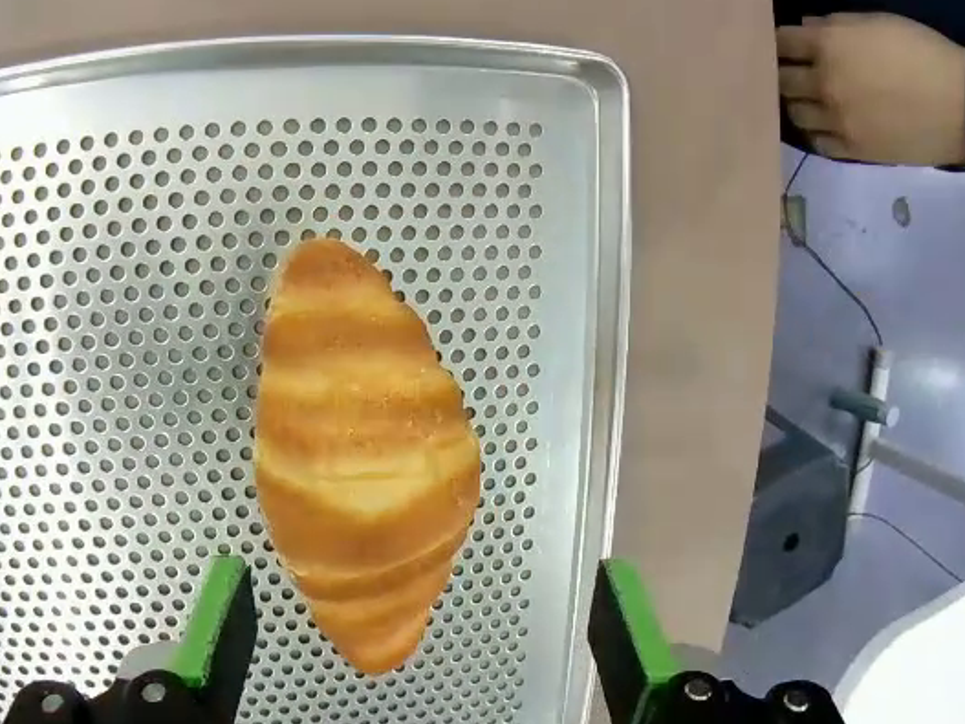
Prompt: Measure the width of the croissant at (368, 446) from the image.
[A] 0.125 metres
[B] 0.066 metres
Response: B

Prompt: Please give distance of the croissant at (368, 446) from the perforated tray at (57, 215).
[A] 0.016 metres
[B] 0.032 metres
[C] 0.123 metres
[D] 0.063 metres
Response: C

